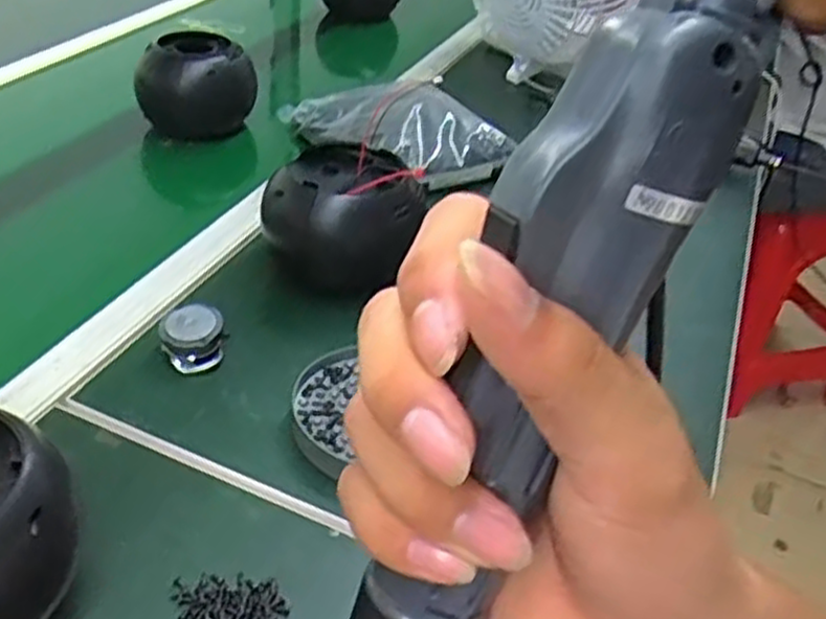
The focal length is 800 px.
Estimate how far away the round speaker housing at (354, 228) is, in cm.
67.0
